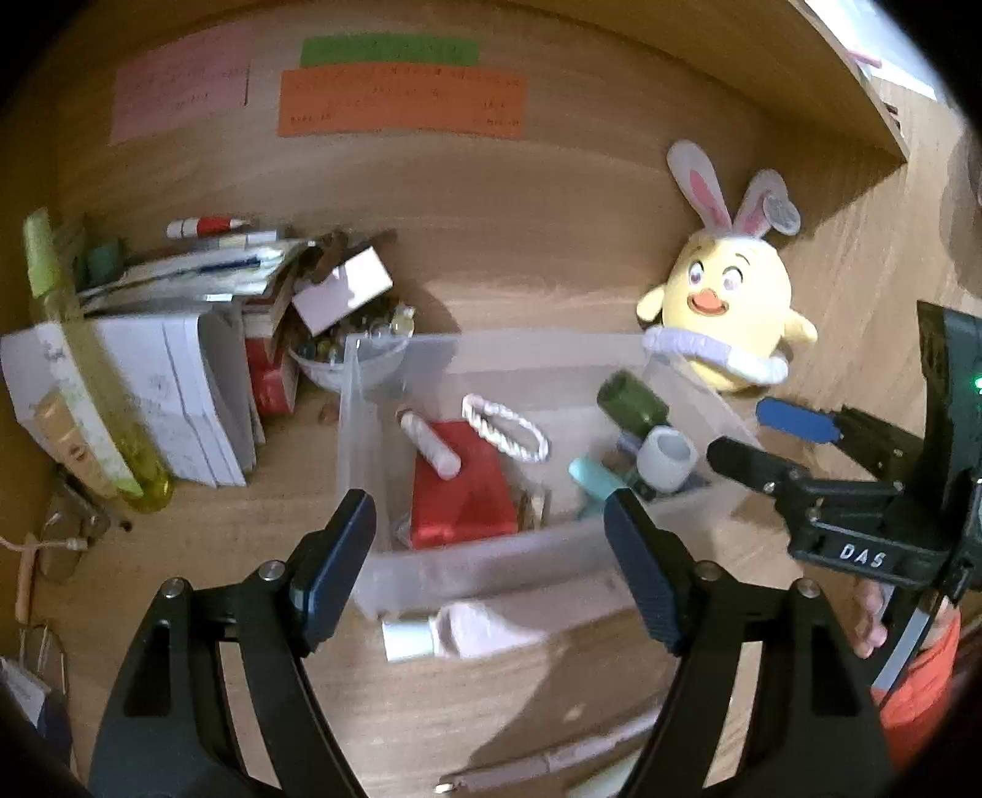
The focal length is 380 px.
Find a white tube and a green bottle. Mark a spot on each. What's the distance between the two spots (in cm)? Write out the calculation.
White tube: at (455, 633), depth ~ 16.6 cm
Green bottle: at (633, 406), depth ~ 28.9 cm
Gap across the image ~ 17.5 cm
Depth gap = 28.9 - 16.6 = 12.3 cm
Straight-line distance = sqrt(gap across the image**2 + depth gap**2) = sqrt(17.5**2 + 12.3**2) = 21.4 cm
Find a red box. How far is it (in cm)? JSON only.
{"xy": [461, 491], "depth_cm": 21.0}
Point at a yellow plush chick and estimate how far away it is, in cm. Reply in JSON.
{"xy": [728, 307], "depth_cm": 31.4}
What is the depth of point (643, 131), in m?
0.297
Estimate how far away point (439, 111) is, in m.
0.248
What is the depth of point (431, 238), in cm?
32.4
